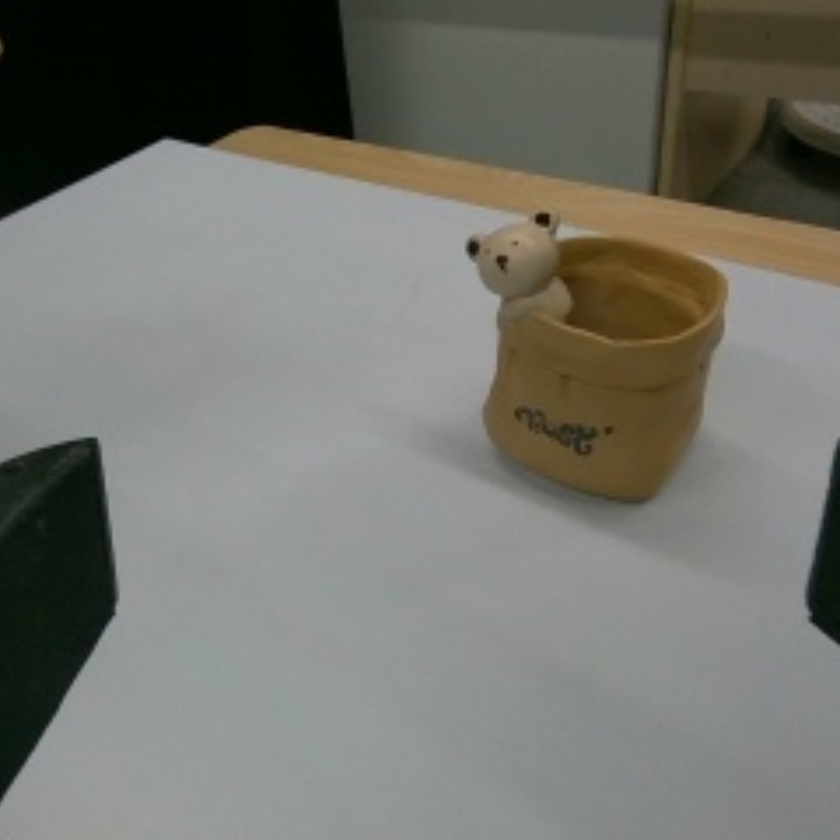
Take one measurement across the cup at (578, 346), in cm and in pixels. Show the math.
Real size ≈ 9.5 cm
Edges: (540, 475), (612, 237)
Apparent size = √((612 - 540)² + (475 - 237)²) = 249 px
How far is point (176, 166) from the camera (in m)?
0.625
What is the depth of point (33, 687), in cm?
7.2
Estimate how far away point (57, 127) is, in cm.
127.2
